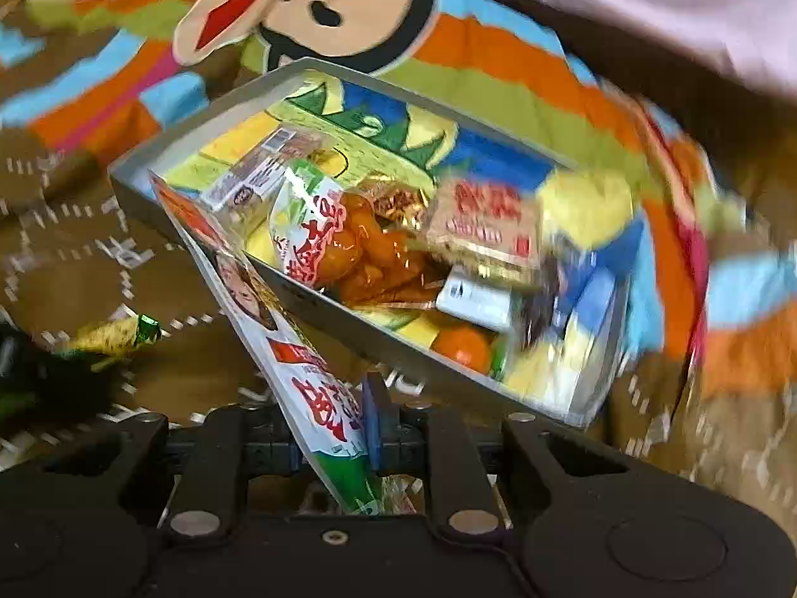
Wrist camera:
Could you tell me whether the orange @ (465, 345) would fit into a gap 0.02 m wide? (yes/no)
no
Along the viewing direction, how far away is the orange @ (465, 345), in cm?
23.8 cm
